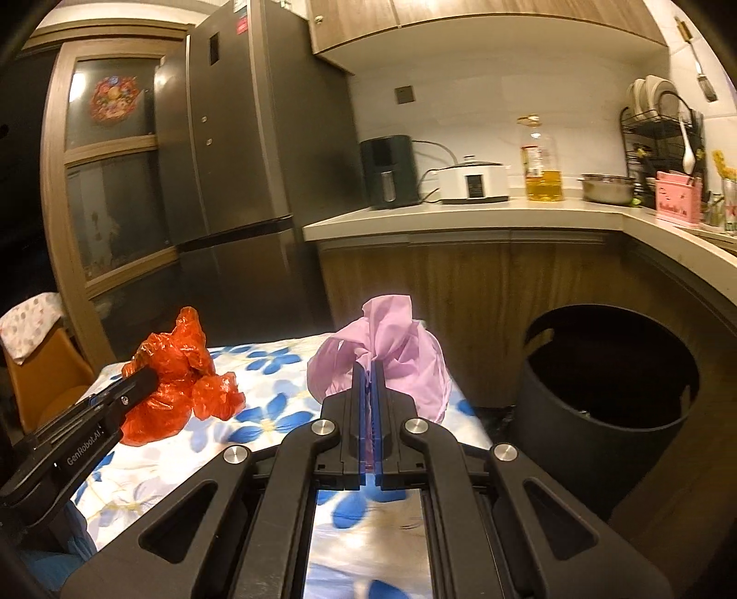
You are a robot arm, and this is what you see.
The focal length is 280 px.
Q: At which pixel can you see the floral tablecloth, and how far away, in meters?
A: (277, 405), 0.330 m
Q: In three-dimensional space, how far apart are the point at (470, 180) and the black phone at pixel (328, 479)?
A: I don't see a black phone.
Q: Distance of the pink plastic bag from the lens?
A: approx. 0.129 m
